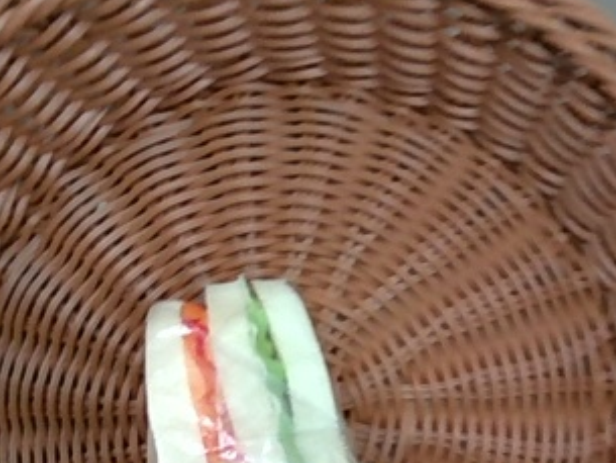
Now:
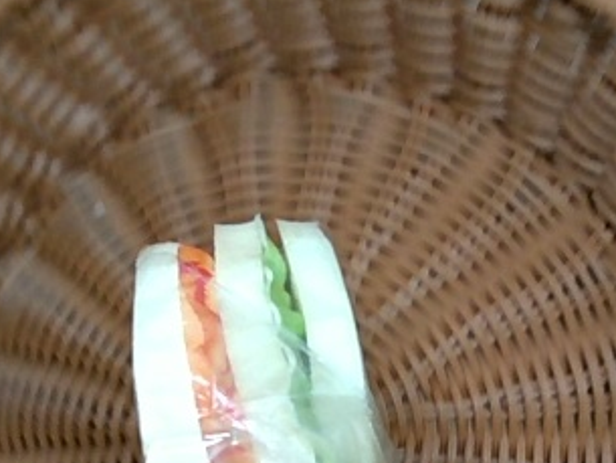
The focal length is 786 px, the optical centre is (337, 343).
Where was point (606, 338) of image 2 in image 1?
[561, 328]
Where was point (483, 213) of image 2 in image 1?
[456, 217]
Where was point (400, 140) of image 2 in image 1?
[382, 148]
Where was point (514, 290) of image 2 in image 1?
[482, 286]
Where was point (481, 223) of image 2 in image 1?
[454, 226]
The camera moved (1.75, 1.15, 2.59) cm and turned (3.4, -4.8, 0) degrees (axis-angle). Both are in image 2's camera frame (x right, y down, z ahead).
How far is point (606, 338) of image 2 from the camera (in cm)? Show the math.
In image 1: (561, 328)
Lens distortion: small
With the camera's turn undone = (561, 328) rotated by (-3.4, 4.8, 0) degrees = (634, 375)
Disparity in y = 375 - 338 = 37 px
Pixels from centre = 375 - 343 = 32 px
Depth = (focal length * move down - pixels from centre * move ahead) / disparity = (786 * 1.15 - 32 * 2.59) / 37 = (903.9 - 82.88) / 37 = 821.02 / 37 = 22.2 cm
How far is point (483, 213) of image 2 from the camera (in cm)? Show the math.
In image 1: (456, 217)
Lens distortion: small
With the camera's turn undone = (456, 217) rotated by (-3.4, 4.8, 0) degrees = (523, 263)
Disparity in y = 263 - 213 = 50 px
Pixels from centre = 263 - 343 = -80 px
Depth = (focal length * move down - pixels from centre * move ahead) / disparity = (786 * 1.15 - (-80) * 2.59) / 50 = (903.9 - (-207.2)) / 50 = 1111.1 / 50 = 22.2 cm
